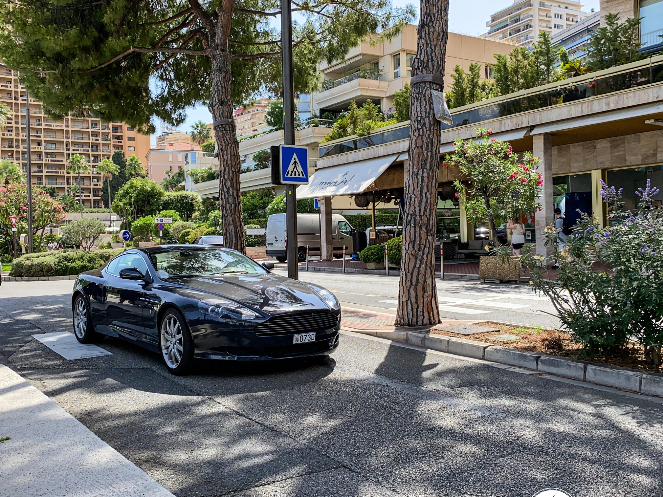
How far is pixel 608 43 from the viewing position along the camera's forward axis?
60.3 ft

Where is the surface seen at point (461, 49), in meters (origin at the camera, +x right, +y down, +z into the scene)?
(9.35, -14.40, 42.27)

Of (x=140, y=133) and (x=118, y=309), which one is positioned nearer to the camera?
(x=118, y=309)

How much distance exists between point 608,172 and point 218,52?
47.4ft

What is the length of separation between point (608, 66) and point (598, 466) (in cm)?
1760

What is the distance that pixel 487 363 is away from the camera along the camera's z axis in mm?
6875

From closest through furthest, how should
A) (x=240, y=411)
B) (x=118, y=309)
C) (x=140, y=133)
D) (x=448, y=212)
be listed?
(x=240, y=411)
(x=118, y=309)
(x=140, y=133)
(x=448, y=212)

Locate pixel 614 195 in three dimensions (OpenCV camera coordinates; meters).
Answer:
(3.12, -0.59, 6.60)

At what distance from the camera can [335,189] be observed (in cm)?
2544

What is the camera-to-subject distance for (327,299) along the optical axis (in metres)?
6.77

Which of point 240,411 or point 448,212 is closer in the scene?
point 240,411

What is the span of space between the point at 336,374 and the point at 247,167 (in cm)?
4453

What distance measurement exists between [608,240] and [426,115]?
340cm

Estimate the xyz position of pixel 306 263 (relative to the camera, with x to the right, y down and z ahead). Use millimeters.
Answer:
(-1123, 653, 25725)

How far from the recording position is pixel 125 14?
13733mm

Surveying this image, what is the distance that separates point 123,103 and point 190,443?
46.4ft

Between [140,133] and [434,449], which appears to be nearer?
[434,449]

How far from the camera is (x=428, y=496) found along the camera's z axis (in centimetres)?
335

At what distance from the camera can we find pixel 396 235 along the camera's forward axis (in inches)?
1109

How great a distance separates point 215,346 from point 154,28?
12391mm

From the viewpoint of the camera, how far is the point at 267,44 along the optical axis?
17.5 m

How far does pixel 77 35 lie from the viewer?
1342 cm

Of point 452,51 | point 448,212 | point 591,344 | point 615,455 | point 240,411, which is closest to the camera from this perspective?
point 615,455
